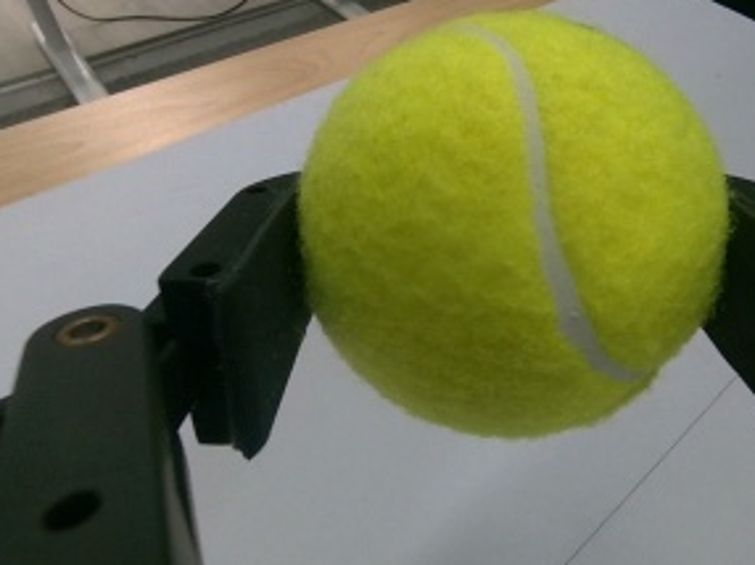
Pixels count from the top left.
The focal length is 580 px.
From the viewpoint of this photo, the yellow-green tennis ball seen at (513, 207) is 59 millimetres away.
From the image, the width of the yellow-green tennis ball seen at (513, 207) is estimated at 53 millimetres.
